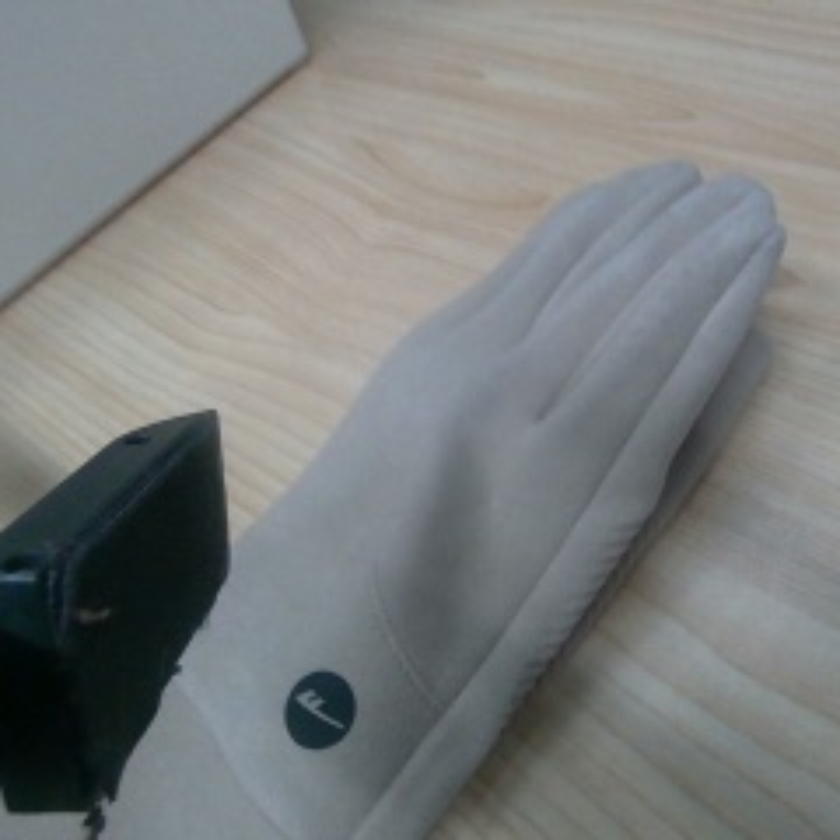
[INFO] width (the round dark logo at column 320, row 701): 15 mm.
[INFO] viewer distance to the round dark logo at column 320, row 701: 162 mm.
